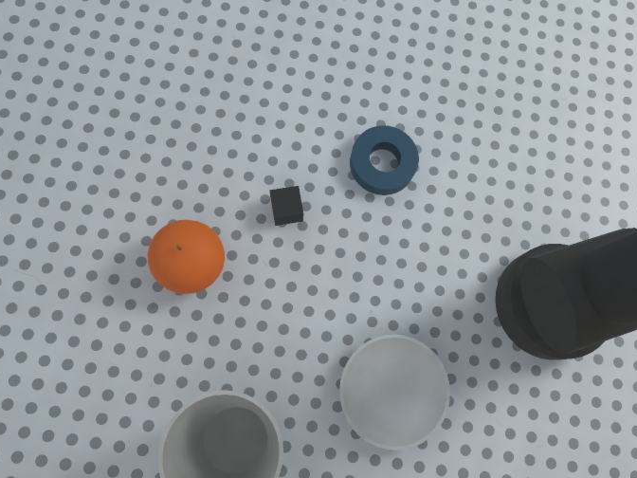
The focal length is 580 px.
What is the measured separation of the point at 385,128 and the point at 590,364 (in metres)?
0.31

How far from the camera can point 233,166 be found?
1.915 ft

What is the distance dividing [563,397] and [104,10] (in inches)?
23.96

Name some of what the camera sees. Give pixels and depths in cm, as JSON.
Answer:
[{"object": "cube", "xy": [286, 205], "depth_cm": 54.7}, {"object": "bowl", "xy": [394, 392], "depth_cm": 53.3}]

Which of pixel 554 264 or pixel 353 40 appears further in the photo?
pixel 353 40

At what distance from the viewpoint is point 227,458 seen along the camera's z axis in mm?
514

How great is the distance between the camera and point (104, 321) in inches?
21.36

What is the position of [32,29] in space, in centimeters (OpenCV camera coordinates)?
(-29.3, -21.5, 61.0)

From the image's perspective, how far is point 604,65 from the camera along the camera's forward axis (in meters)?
0.63

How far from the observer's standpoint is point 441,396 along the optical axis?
1.716ft

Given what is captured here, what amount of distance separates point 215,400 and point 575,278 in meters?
0.29

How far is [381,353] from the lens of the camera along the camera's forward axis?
538mm

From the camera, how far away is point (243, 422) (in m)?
0.52

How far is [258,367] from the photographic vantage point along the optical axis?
537mm

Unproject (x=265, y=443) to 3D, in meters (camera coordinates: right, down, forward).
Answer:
(-0.047, 0.182, 0.518)

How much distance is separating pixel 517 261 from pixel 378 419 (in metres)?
0.20

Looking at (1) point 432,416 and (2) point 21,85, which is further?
(2) point 21,85

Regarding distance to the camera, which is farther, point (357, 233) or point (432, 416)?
point (357, 233)
